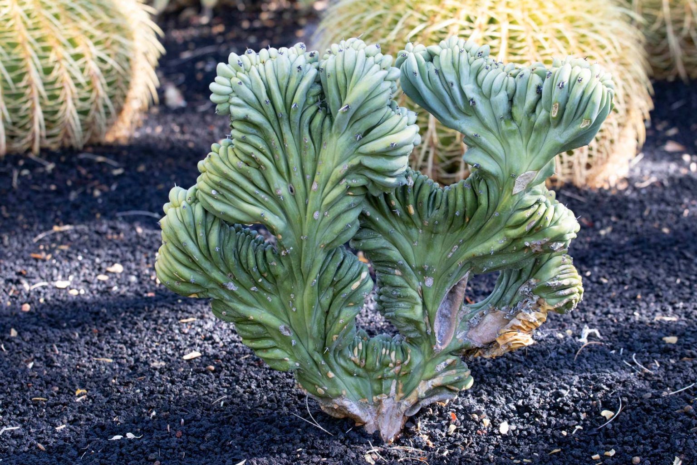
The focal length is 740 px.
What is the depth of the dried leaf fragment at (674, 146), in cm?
433.6
